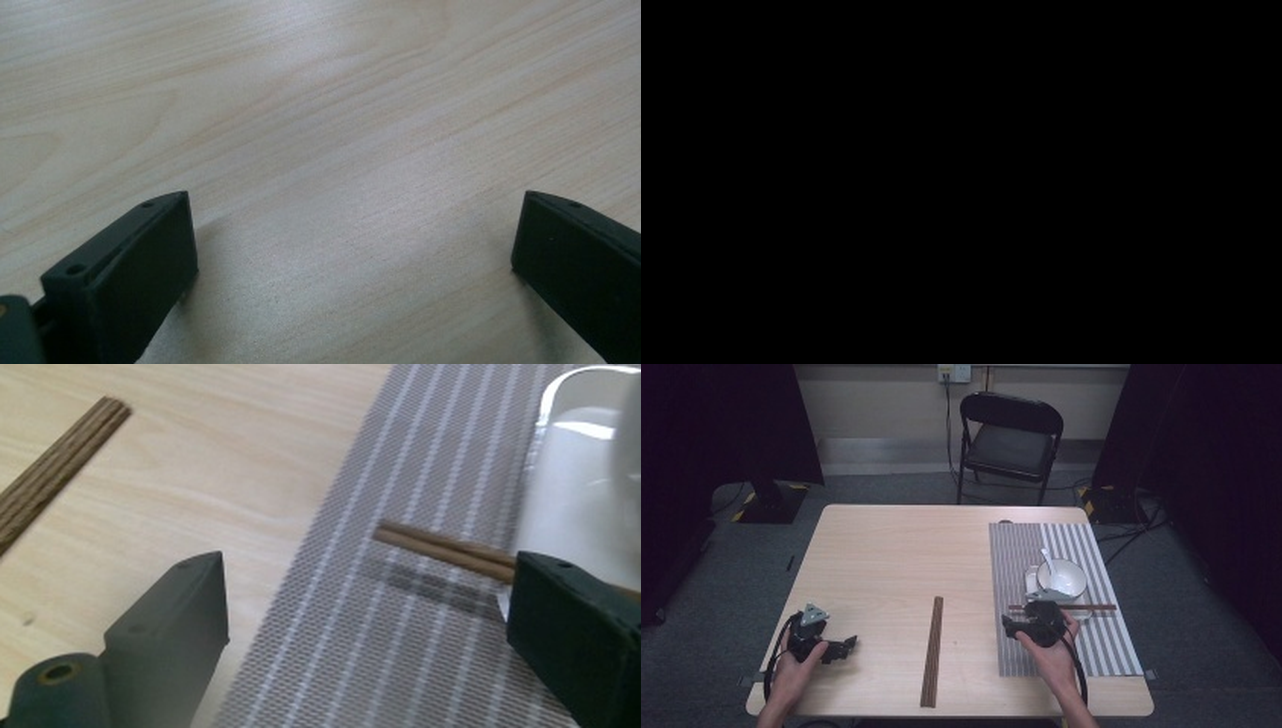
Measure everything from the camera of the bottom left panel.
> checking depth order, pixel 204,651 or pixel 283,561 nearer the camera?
Pixel 204,651
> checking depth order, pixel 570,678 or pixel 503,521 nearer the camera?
Pixel 570,678
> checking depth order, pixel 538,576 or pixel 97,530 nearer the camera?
Pixel 538,576
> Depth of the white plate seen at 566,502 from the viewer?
Approx. 171 mm
